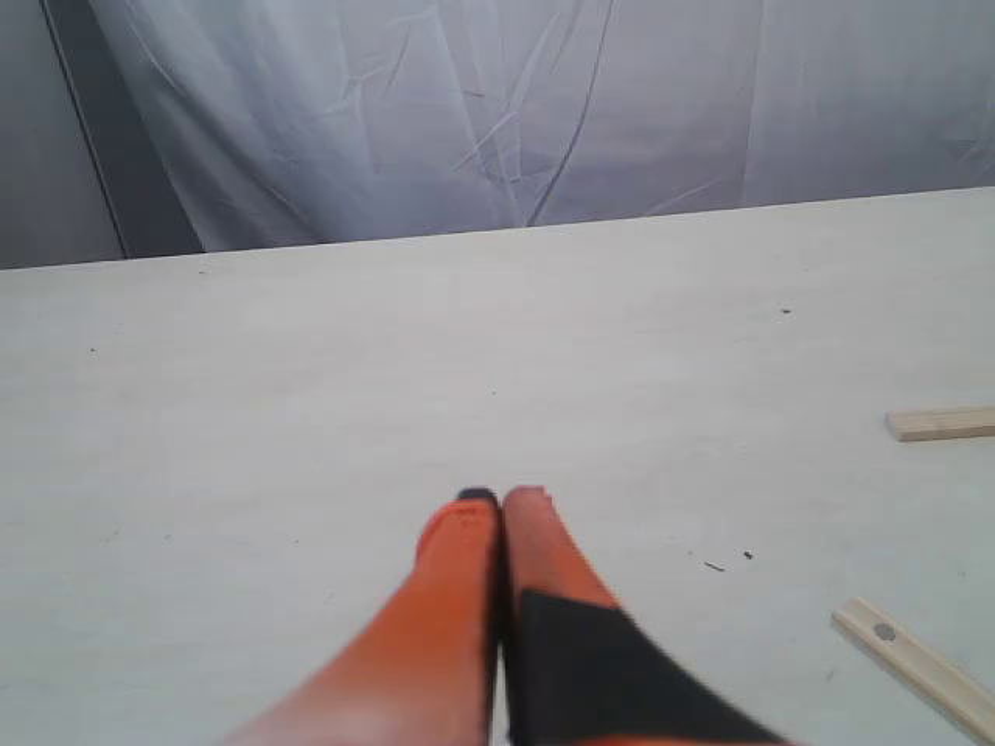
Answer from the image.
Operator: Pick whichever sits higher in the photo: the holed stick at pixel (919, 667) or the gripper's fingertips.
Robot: the gripper's fingertips
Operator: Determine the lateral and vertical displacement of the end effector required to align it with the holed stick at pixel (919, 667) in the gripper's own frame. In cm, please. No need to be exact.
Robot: right 16, down 15
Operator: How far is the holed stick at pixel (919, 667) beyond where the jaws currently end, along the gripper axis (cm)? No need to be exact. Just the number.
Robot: 13
